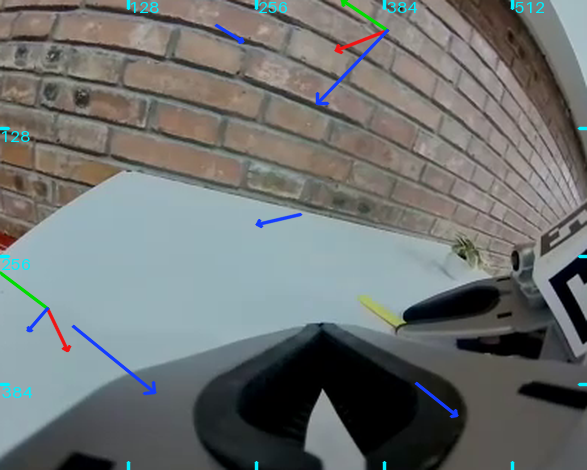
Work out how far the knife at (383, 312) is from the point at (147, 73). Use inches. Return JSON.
{"result_in": 18.1}
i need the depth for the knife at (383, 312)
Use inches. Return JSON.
{"result_in": 8.7}
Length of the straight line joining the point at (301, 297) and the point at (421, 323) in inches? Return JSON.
{"result_in": 4.4}
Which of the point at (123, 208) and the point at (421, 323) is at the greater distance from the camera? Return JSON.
{"result": "point at (123, 208)"}
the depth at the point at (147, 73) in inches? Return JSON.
{"result_in": 10.3}
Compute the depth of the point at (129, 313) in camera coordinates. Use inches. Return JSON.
{"result_in": 5.5}
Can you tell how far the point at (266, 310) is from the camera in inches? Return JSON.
{"result_in": 7.5}
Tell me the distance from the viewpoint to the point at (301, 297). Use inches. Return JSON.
{"result_in": 8.6}
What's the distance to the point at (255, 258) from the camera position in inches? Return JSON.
{"result_in": 9.9}
